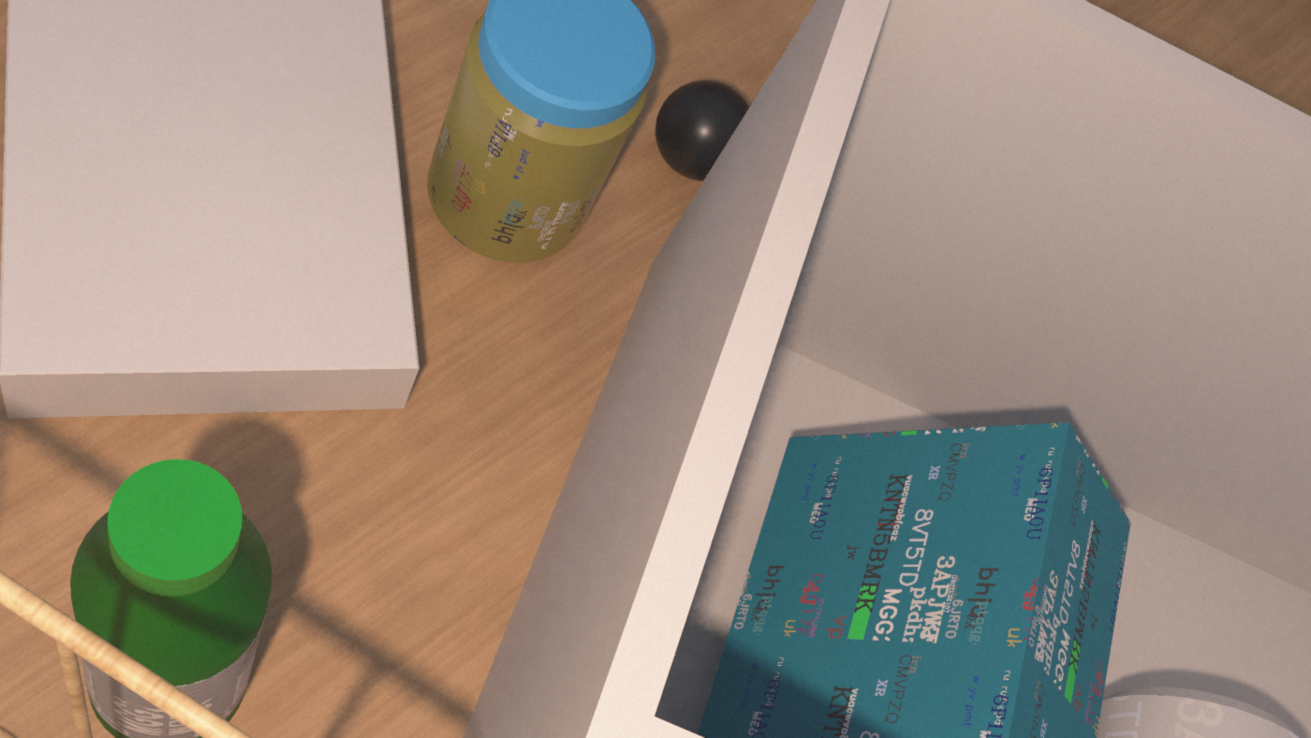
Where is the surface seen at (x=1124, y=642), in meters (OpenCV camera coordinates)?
(0.194, 0.113, 0.586)

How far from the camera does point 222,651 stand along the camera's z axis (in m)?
0.368

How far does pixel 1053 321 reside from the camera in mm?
525

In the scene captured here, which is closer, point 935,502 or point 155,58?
point 935,502

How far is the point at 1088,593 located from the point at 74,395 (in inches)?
13.61

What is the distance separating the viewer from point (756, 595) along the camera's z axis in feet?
1.622

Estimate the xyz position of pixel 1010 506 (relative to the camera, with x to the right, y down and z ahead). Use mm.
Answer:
(115, 44, 459)

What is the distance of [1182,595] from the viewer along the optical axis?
0.604 m

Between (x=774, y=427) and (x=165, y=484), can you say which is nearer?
(x=165, y=484)

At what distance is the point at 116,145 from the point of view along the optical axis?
1.647ft

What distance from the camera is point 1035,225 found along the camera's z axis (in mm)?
485

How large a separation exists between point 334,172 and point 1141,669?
1.240 feet

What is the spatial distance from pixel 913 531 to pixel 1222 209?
14.3cm

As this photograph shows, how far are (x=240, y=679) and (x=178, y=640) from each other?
0.067 m

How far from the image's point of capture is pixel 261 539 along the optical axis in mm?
384

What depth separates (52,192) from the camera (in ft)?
1.599

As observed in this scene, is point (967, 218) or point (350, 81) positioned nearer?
point (967, 218)

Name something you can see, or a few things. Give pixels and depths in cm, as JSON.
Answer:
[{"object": "ball", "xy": [698, 125], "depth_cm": 58.6}, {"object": "bottle", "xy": [172, 594], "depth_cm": 33.7}]
